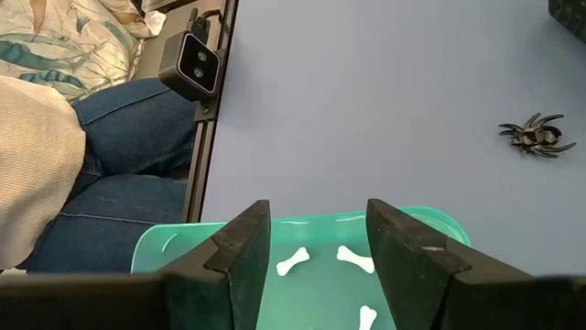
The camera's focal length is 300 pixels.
### Were the photo reflected across its vertical midline, where would the black spider end up, left or right?
Left.

### To push the black spider off the farther of the photo's left and right edges, which side of it do I poke, right or left?
Right.

